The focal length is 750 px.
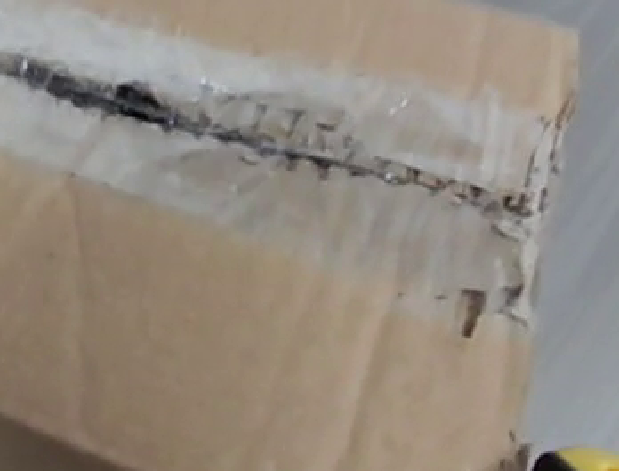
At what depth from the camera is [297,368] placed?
0.117 meters

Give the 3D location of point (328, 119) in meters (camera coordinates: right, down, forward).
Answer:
(0.004, -0.023, 0.149)

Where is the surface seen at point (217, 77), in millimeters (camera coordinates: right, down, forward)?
(-19, -33, 154)

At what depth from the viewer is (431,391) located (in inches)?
4.54

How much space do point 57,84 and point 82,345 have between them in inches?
2.46

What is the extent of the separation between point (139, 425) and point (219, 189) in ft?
0.155

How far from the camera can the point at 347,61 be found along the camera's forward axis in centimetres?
16.0

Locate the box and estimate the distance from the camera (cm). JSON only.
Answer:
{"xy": [157, 253], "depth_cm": 12.7}

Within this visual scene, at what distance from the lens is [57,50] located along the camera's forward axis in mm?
156

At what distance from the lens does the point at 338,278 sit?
12.7 centimetres

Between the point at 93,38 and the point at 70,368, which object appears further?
the point at 93,38

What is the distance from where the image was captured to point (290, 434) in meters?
0.110

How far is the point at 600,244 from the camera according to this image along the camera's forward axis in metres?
0.345

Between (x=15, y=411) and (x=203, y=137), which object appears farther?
(x=203, y=137)

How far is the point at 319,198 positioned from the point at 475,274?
3.2 cm

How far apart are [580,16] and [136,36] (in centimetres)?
40.1

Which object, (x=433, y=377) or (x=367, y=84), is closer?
(x=433, y=377)

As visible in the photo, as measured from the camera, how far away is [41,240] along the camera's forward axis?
0.416 feet
